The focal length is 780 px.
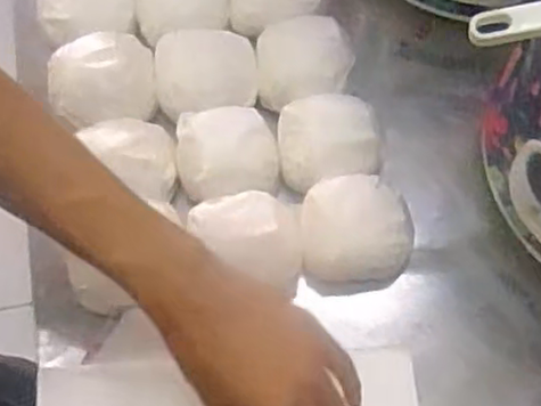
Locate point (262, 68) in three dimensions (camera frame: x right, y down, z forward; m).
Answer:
(-0.007, -0.109, 0.632)

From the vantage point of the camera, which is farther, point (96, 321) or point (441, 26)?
point (441, 26)

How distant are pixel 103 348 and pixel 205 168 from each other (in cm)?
15.4

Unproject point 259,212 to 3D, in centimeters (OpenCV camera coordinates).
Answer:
(-0.9, 0.7, 58.6)

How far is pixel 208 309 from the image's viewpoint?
44.2 cm

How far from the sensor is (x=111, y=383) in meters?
0.575

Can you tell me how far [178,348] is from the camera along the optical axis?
45.4 cm

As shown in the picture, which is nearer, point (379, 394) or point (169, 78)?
point (379, 394)

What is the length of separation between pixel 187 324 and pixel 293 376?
66mm

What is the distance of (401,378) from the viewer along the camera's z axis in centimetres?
57.3

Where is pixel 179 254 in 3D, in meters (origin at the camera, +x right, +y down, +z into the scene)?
(-0.051, 0.028, 0.439)

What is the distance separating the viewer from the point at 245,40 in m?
0.652

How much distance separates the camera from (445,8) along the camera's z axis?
0.652 meters

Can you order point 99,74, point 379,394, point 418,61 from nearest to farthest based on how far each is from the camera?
1. point 379,394
2. point 99,74
3. point 418,61

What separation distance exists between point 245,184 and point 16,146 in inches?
8.65

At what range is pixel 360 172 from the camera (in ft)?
1.985

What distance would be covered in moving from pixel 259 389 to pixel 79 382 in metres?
0.186

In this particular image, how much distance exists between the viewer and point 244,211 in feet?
1.928

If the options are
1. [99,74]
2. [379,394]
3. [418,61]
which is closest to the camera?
[379,394]

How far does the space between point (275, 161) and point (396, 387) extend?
186 millimetres

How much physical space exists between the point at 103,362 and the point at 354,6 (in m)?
0.379

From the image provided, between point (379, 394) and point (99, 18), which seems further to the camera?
point (99, 18)

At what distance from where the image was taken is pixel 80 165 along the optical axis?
0.427 metres
